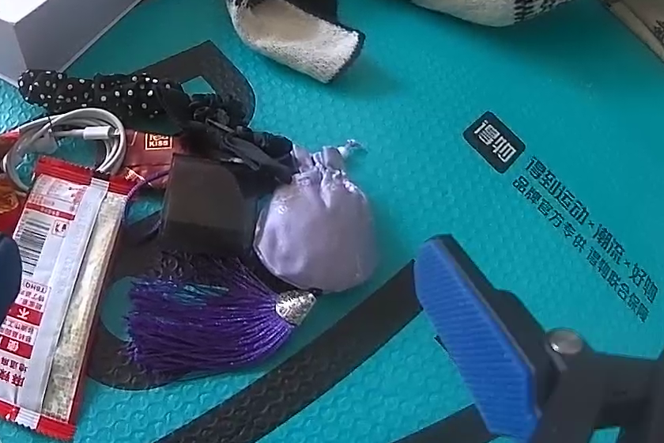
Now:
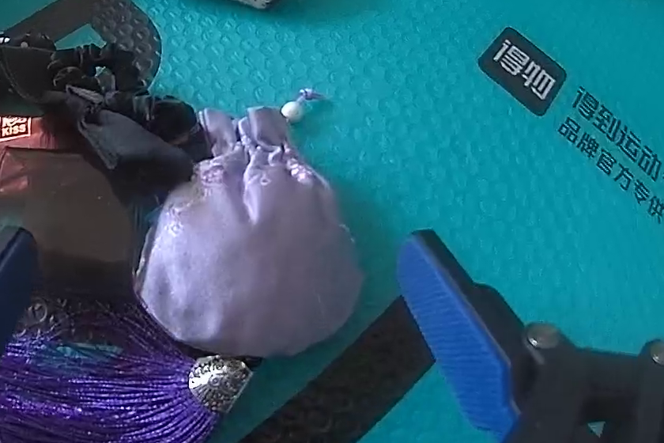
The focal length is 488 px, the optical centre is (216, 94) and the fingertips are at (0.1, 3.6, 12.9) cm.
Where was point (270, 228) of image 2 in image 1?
[335, 214]
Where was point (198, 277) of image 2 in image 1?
[294, 237]
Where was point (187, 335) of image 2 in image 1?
[283, 271]
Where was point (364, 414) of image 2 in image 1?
[376, 340]
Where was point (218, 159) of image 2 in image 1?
[305, 173]
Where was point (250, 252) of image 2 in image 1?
[324, 226]
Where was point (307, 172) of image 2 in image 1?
[354, 187]
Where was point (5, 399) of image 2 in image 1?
[148, 318]
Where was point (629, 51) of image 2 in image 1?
[577, 134]
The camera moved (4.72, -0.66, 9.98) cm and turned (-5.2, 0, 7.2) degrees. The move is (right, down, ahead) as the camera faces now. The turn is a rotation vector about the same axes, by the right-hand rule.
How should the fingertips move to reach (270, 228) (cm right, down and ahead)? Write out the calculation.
Match in image 1: (335, 214)
Lens distortion: small
With the camera's turn undone = (335, 214) rotated by (5.2, 0, -7.2) degrees = (344, 153)
Disparity in y = 153 − 228 = -75 px
Pixels from centre = 153 − 94 = 59 px
Depth = (focal length × move down − pixels from centre × move ahead) ÷ disparity = (488 × (-0.66) − 59 × 9.98) ÷ (-75) = (-322.08 − 588.82) ÷ (-75) = -910.9 ÷ (-75) = 12.1 cm
Right of the camera = (x − centre x) × depth ÷ focal length = (270 − 216) × 12.1 ÷ 488 = 1.3 cm
Down from the camera = (y − centre y) × depth ÷ focal length = (228 − 94) × 12.1 ÷ 488 = 3.3 cm
From the fingertips = (right, down, depth) − fingertips = (1.3, 3.3, 12.1) − (0.1, 3.6, 12.9) = (1.2, -0.3, -0.8) cm
Between the fingers? yes
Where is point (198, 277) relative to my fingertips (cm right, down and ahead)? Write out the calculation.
Match in image 1: (294, 237)
Lens distortion: small
With the camera's turn undone = (294, 237) rotated by (5.2, 0, -7.2) degrees = (307, 180)
Disparity in x = 307 − 198 = 109 px
Pixels from centre = 307 − 216 = 91 px
Depth = (focal length × move right − pixels from centre × move ahead) ÷ disparity = (488 × 4.72 − 91 × 9.98) ÷ 109 = (2303.36 − 908.18) ÷ 109 = 1395.18 ÷ 109 = 12.8 cm
Right of the camera ≈ -0.5 cm
Down from the camera ≈ 5.0 cm
From the fingertips = (right, down, depth) − fingertips = (-0.5, 5.0, 12.8) − (0.1, 3.6, 12.9) = (-0.6, 1.4, -0.1) cm
Between the fingers? maybe
